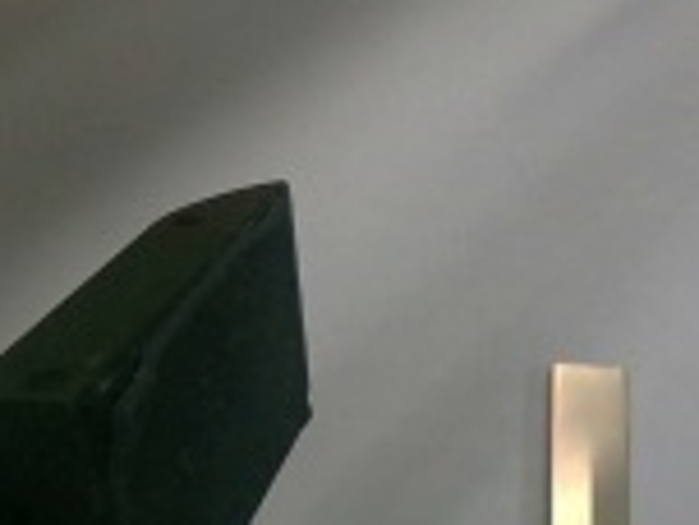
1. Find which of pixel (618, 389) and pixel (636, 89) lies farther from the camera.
pixel (636, 89)
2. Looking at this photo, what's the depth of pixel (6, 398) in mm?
71
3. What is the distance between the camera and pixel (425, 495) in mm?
154
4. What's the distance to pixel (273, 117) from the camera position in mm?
181
